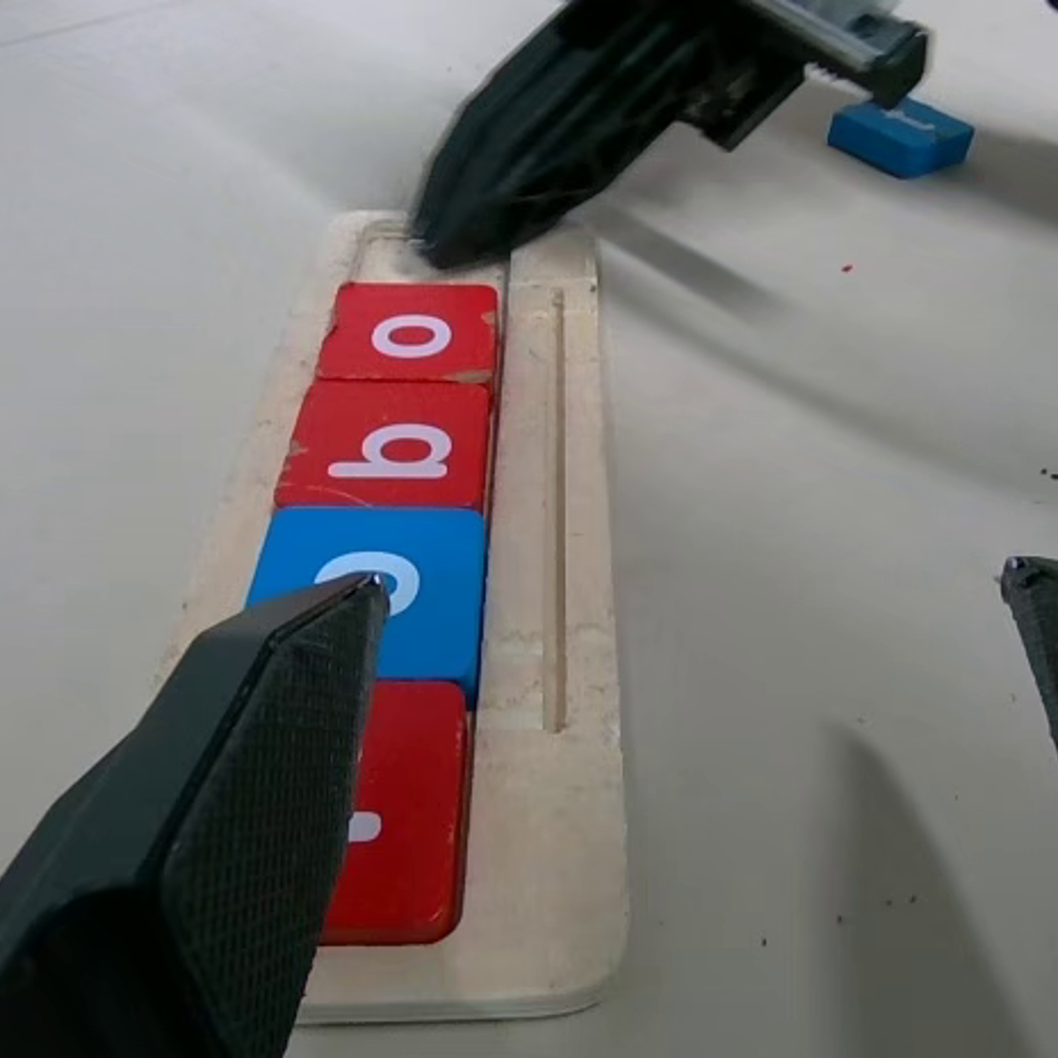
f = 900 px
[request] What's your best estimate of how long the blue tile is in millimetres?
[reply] 39 millimeters.
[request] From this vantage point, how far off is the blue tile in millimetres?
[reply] 248 millimeters.
